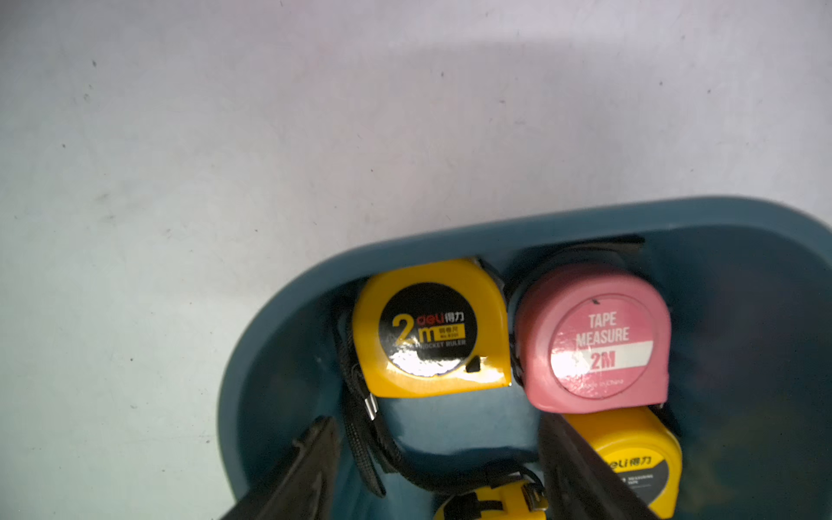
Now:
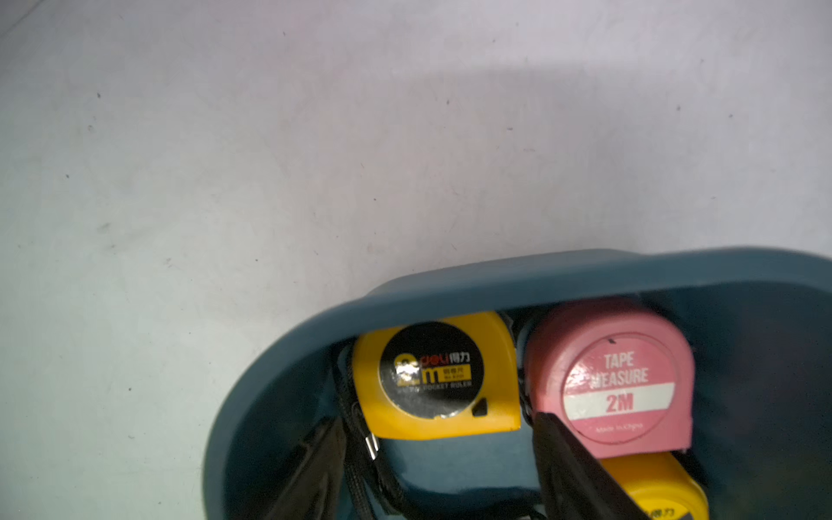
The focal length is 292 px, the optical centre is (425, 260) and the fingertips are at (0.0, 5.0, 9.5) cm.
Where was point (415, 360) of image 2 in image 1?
[412, 320]
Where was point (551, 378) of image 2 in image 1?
[539, 339]
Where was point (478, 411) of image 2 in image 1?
[471, 367]
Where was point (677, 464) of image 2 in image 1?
[653, 416]
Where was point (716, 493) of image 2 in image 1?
[690, 442]
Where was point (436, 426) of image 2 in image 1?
[432, 383]
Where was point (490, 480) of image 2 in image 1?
[483, 440]
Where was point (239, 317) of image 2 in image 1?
[239, 287]
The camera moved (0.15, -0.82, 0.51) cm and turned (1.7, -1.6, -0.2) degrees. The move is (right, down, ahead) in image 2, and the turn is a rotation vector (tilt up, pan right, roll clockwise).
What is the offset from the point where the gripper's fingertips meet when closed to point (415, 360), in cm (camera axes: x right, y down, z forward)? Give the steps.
Same point in image 1: (412, 320)
Lens distortion: small
Corrected for the turn = (412, 320) rotated by (-1.7, 1.6, 0.2) degrees = (420, 329)
Disparity in y = 329 - 360 = -31 px
Pixels from centre = 329 - 260 = 69 px
Depth = (focal length * move down - pixels from centre * move ahead) / disparity = (292 * (-0.82) - 69 * 0.51) / (-31) = (-239.44 - 35.19) / (-31) = -274.63 / (-31) = 8.9 cm
Right of the camera: about -0.3 cm
Down from the camera: about 2.8 cm
From the fingertips = (right, down, depth) - fingertips = (-0.3, 2.8, 8.9) - (0.0, 5.0, 9.5) = (-0.3, -2.2, -0.6) cm
Would closing now pinch that exact spot? no
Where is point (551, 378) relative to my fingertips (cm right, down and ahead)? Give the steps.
Same point in image 1: (539, 339)
Lens distortion: small
Corrected for the turn = (539, 339) rotated by (-1.7, 1.6, 0.2) degrees = (549, 350)
Disparity in y = 350 - 378 = -28 px
Pixels from centre = 350 - 260 = 90 px
Depth = (focal length * move down - pixels from centre * move ahead) / disparity = (292 * (-0.82) - 90 * 0.51) / (-28) = (-239.44 - 45.9) / (-28) = -285.34 / (-28) = 10.2 cm
Right of the camera: about 4.4 cm
Down from the camera: about 3.9 cm
From the fingertips = (right, down, depth) - fingertips = (4.4, 3.9, 10.2) - (0.0, 5.0, 9.5) = (4.4, -1.1, 0.7) cm
Would closing now pinch that exact spot? maybe
